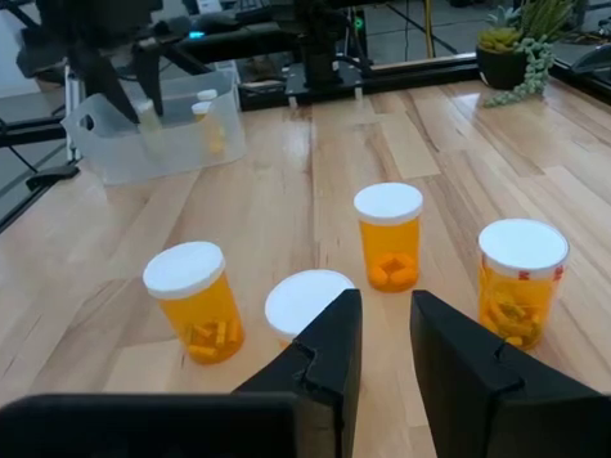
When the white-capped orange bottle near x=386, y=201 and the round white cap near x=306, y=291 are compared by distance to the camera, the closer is the round white cap.
